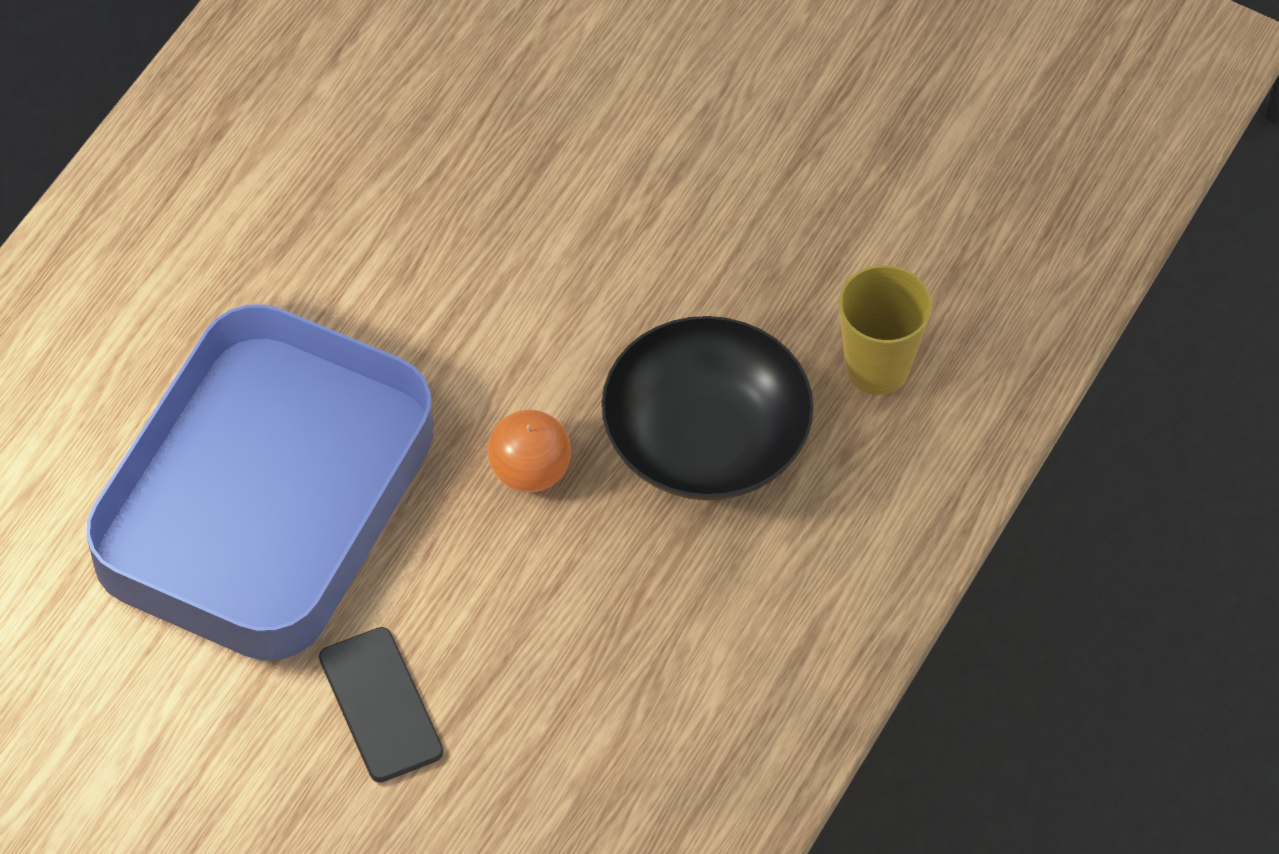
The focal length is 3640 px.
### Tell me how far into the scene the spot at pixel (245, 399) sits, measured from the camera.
roughly 3.46 m

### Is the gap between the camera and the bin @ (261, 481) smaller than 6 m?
yes

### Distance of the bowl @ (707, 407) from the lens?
roughly 3.46 m

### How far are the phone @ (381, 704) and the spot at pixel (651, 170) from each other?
roughly 0.65 m

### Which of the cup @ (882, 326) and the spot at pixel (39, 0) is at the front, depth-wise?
the cup @ (882, 326)

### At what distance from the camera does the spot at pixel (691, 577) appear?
roughly 3.37 m

